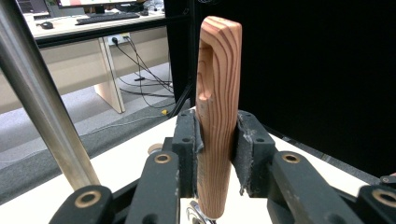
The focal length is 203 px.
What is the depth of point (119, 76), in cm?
177.3
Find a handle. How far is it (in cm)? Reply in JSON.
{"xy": [217, 93], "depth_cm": 8.2}
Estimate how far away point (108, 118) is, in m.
1.927
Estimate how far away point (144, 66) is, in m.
1.884
